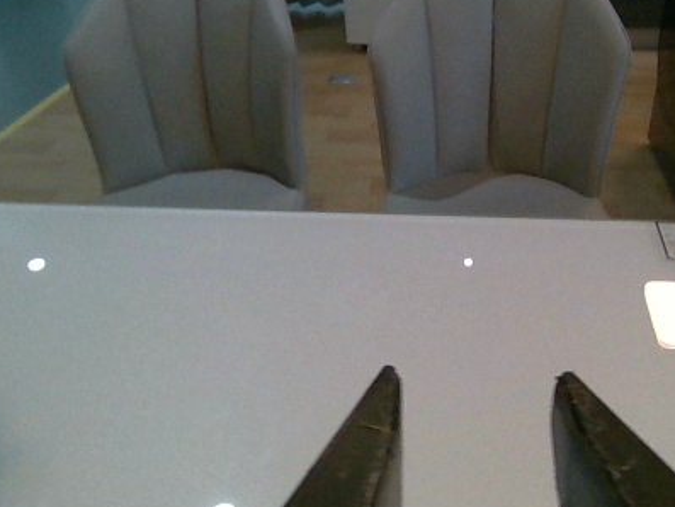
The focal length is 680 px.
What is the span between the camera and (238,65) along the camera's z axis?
4.171 feet

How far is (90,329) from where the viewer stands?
0.69 metres

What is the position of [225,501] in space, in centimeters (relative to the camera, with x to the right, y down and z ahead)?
(-8.0, 17.9, 50.4)

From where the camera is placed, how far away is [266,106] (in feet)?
4.20

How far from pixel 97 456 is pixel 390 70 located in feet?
2.81

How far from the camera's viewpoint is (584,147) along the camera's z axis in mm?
1190

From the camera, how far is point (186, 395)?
0.60 m

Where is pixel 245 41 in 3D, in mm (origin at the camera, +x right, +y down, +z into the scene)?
(-163, -383, 1244)

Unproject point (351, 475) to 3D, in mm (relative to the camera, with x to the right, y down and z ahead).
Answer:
(2, 24, 75)

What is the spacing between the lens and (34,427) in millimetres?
585

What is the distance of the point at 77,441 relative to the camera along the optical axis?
0.57m

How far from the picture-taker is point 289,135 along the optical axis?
4.238ft

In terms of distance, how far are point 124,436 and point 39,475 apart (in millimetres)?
64

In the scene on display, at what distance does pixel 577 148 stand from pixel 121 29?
2.800 feet

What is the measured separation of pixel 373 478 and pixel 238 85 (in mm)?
1276

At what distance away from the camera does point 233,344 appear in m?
0.66

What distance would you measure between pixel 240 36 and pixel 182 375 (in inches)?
31.30
